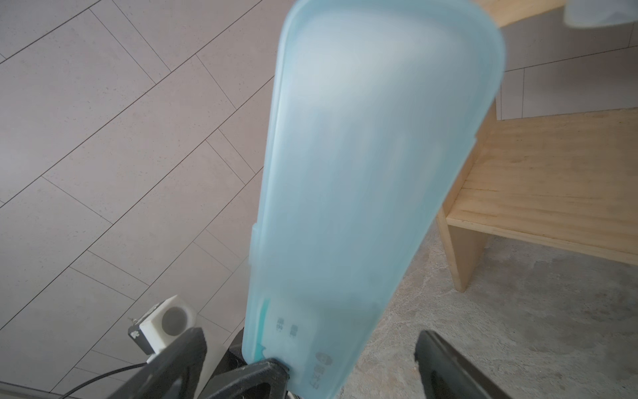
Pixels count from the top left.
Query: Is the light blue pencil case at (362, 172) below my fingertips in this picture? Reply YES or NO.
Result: NO
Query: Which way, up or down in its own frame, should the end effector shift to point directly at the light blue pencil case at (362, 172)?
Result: up
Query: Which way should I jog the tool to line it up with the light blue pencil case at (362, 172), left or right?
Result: right
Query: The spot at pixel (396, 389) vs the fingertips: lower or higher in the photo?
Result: lower
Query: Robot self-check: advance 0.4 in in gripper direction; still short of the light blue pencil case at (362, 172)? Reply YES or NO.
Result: YES
